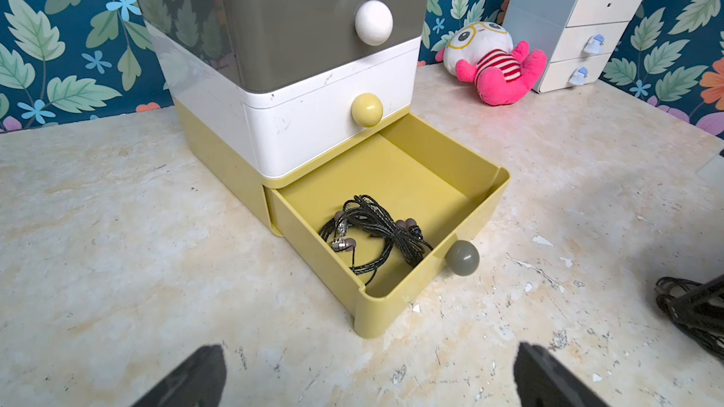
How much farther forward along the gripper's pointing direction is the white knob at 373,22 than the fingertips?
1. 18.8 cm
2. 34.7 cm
1. 18.8 cm
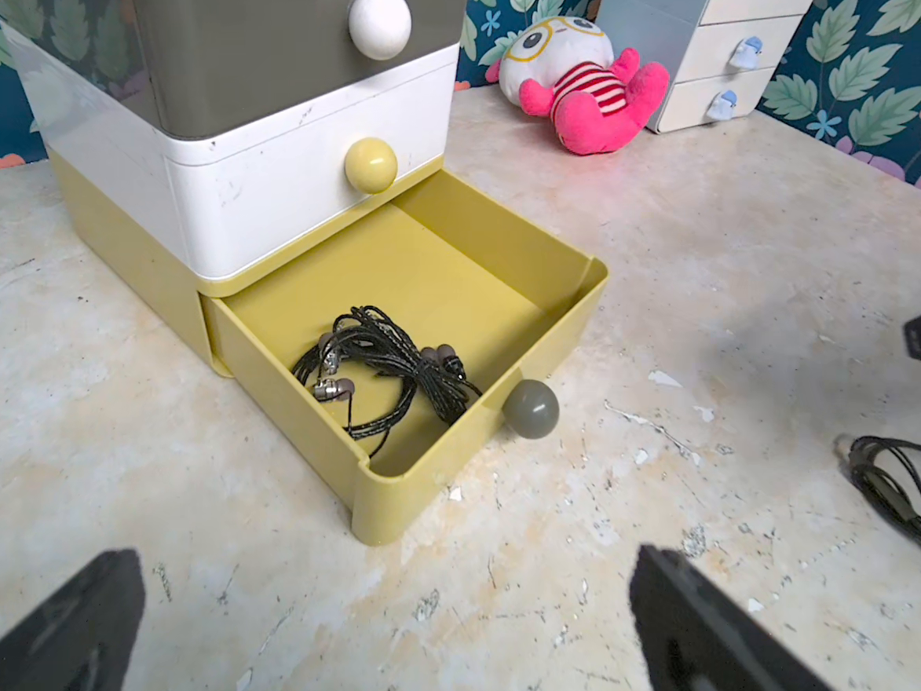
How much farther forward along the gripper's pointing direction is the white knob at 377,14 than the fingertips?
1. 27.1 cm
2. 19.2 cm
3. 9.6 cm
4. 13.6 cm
2. 19.2 cm
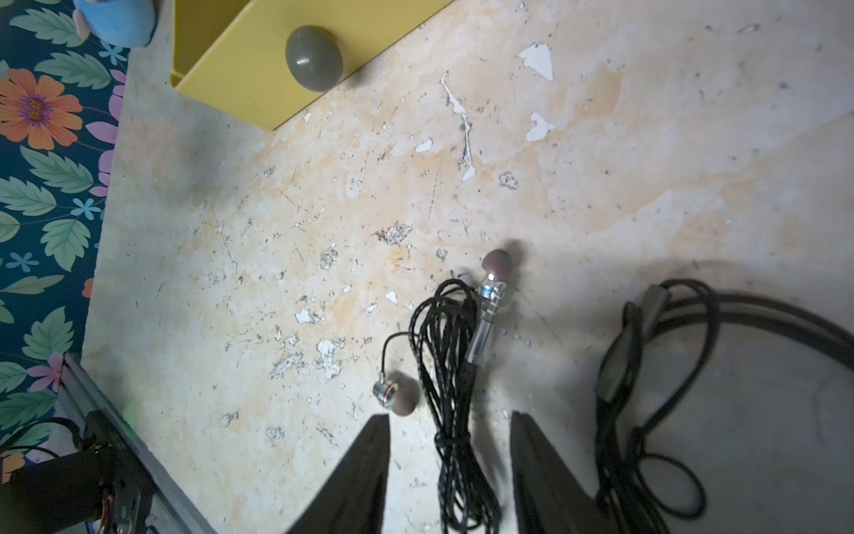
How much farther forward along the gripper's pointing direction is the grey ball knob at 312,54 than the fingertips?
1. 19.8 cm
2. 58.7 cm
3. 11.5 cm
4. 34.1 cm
3. 11.5 cm
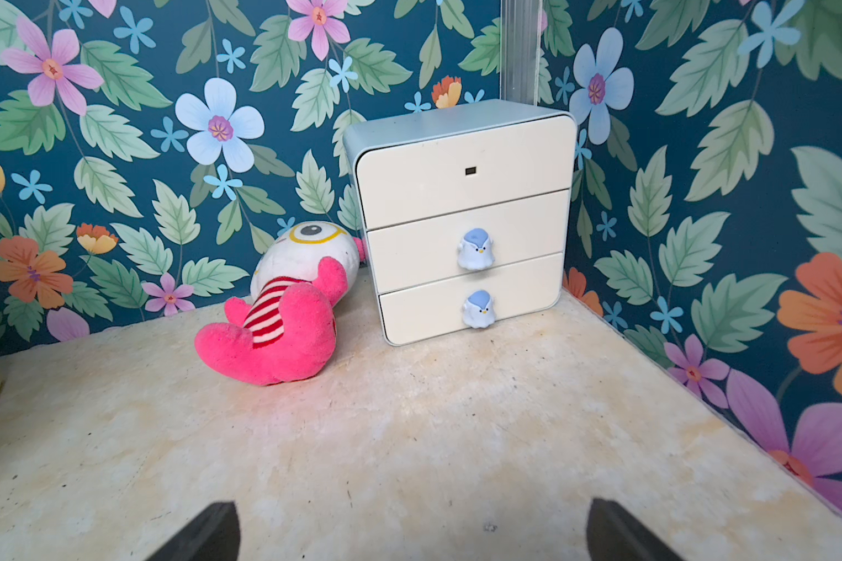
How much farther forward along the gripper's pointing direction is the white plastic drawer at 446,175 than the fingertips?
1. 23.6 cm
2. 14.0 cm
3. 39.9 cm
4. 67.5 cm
1. 23.6 cm
